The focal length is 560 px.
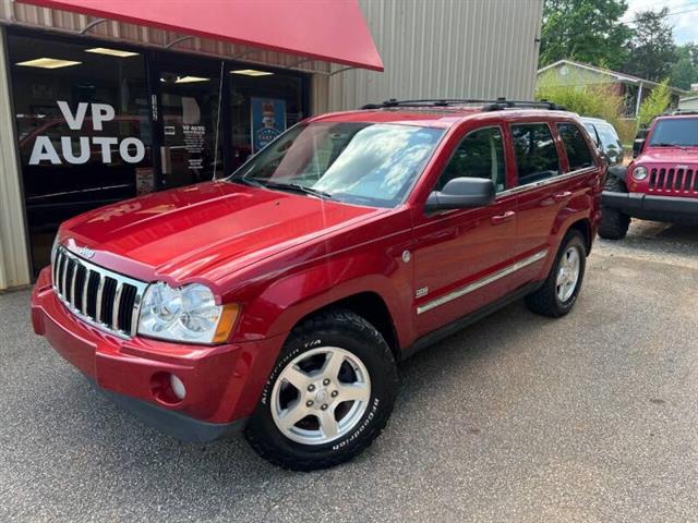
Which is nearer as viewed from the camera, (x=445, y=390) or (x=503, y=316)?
(x=445, y=390)

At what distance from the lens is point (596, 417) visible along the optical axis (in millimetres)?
3387

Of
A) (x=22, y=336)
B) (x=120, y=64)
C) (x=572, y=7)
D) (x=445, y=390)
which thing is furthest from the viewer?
(x=572, y=7)

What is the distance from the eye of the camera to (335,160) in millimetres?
3695

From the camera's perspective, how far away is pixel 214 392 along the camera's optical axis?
2.31 m

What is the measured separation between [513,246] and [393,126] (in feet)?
4.06

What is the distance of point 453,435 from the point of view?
3.16m

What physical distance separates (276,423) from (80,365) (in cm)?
96

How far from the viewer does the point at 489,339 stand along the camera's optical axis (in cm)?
458

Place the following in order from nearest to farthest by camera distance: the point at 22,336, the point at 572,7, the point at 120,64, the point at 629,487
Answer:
the point at 629,487, the point at 22,336, the point at 120,64, the point at 572,7

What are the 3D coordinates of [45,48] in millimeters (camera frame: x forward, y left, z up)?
(5562, 3008, 2111)

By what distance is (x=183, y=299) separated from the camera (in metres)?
2.36

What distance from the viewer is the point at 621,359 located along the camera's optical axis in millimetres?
4262

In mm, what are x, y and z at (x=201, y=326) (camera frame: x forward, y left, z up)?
(2334, 614, -270)

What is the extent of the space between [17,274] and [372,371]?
4.39 meters

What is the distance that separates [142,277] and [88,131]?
14.0 ft

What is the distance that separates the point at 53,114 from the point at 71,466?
13.7ft

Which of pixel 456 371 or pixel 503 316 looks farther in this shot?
pixel 503 316

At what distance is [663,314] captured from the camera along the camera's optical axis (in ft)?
17.4

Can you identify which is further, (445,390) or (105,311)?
(445,390)

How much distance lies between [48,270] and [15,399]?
2.77 ft

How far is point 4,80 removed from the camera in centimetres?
521

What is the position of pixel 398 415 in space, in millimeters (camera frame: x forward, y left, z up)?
(3357, -297, -922)
